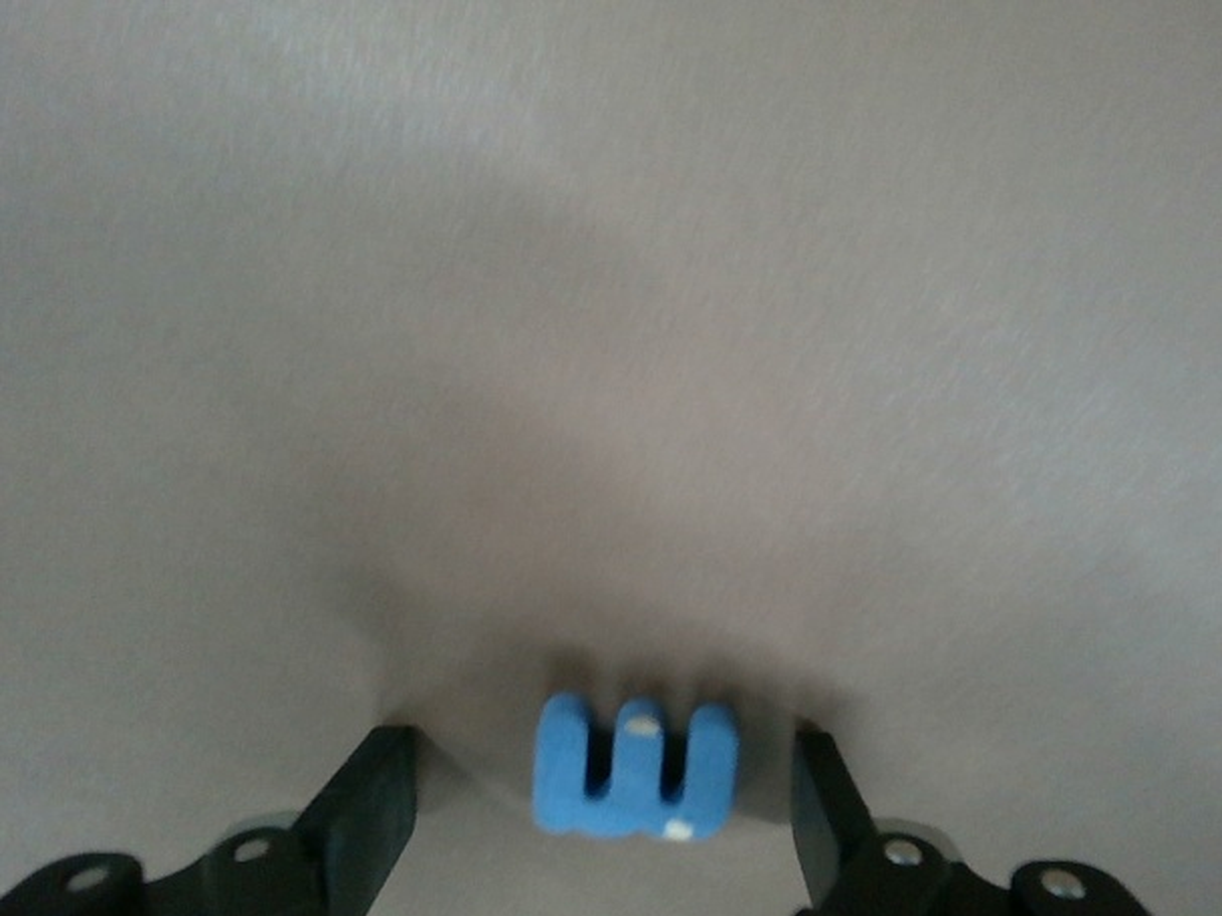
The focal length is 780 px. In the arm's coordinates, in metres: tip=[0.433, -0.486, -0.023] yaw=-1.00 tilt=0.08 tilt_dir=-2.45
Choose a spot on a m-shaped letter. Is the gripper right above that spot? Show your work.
M-shaped letter: at (639, 768)
Spot straight below the gripper: (601, 786)
Gap right in the image ~ 0.009 m
Gap up in the image ~ 0.017 m
Image right, in the arm's axes = (cos(yaw), sin(yaw)) = (cos(-1.00), sin(-1.00)) = (0.540, -0.841)
Image up, in the arm's axes = (-sin(yaw), cos(yaw)) = (0.841, 0.540)
Move = gap right * image right + gap up * image up = 0.009 * (0.540, -0.841) + 0.017 * (0.841, 0.540) = (0.019, 0.002) m
Target = tip + move = (0.433, -0.486) + (0.019, 0.002) = (0.452, -0.484) m
Length of the move = sqrt(0.019**2 + 0.002**2) = 0.019 m
Lined up (within 0.02 m)? 0.019 < 0.02, so yes
